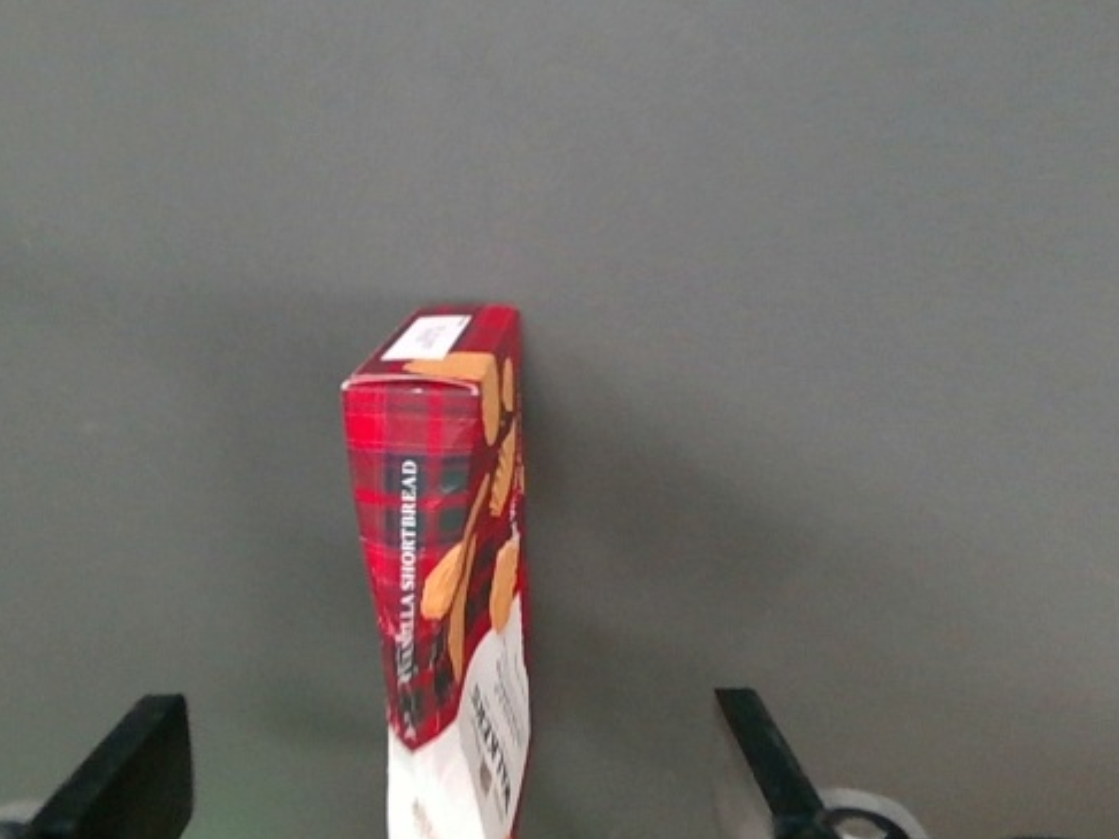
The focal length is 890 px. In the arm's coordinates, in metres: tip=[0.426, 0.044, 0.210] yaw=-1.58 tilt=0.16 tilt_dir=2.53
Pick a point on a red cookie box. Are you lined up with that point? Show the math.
Red cookie box: pixel (446, 541)
Spot straight below the gripper: (516, 417)
Offset right in the image ≈ -0.018 m
Offset up in the image ≈ -0.021 m
Image right, in the arm's axes = (cos(yaw), sin(yaw)) = (cos(-1.58), sin(-1.58)) = (-0.009, -1.000)
Image up, in the arm's axes = (-sin(yaw), cos(yaw)) = (1.000, -0.009)
Move = offset right × image right + offset up × image up = -0.018 × (-0.009, -1.000) + (-0.021) × (1.000, -0.009) = (-0.021, 0.018) m
Target = tip + move = (0.426, 0.044) + (-0.021, 0.018) = (0.405, 0.062) m
Distance to move = √((-0.021)² + 0.018²) = 0.028 m
Lined up (within 0.02 m)? 0.028 ≥ 0.02, so no
